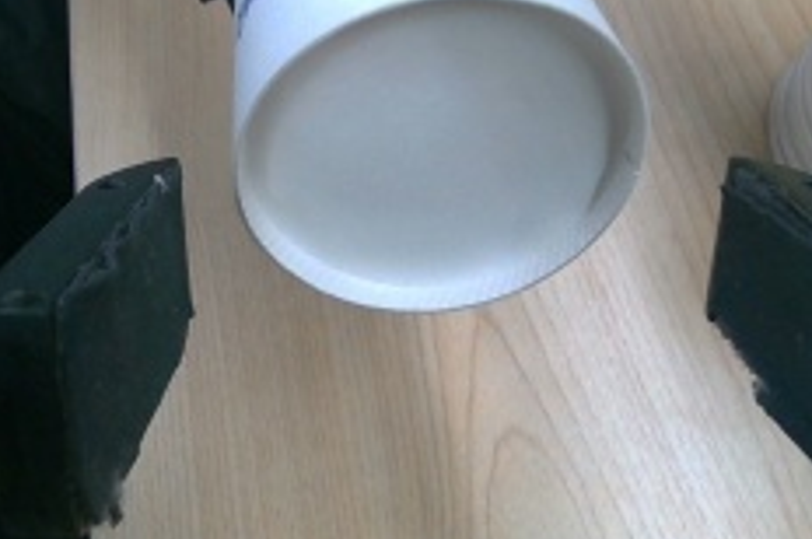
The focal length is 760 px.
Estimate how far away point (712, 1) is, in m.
0.234
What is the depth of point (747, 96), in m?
0.219
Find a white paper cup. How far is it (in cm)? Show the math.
Pixel: (442, 110)
Edges: (238, 27), (605, 23)
Size in the image = √((605 − 238)² + (27 − 23)²) = 367 px
Physical size ≈ 4.8 cm
Distance = focal length × physical size / size in the image = 760 × 4.8 / 367 = 9.9 cm
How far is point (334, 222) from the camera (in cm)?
10.6
